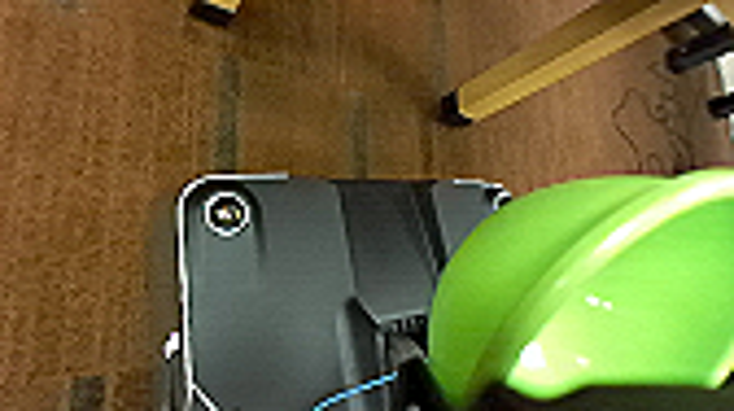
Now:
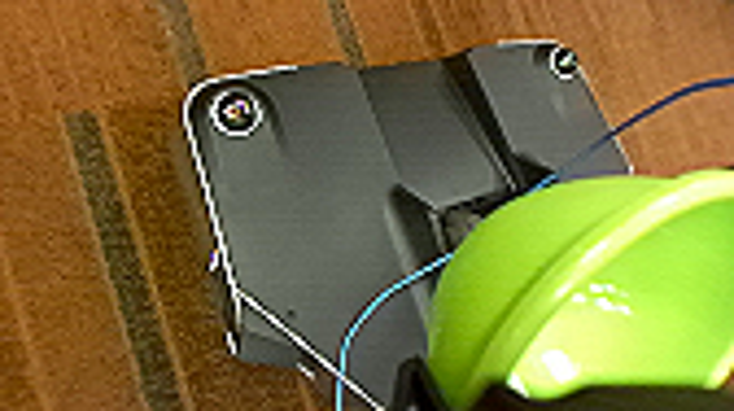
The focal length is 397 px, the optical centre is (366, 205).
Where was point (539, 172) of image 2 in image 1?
hidden
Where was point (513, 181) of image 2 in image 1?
hidden
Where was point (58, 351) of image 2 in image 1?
out of view
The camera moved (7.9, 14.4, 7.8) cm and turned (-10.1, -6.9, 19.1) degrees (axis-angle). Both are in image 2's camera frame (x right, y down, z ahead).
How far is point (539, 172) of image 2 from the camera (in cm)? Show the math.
In image 1: hidden, so can't triangulate
Depth by eye ≈ 58.7 cm
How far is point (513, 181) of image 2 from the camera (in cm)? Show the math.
In image 1: hidden, so can't triangulate
Depth by eye ≈ 59.5 cm
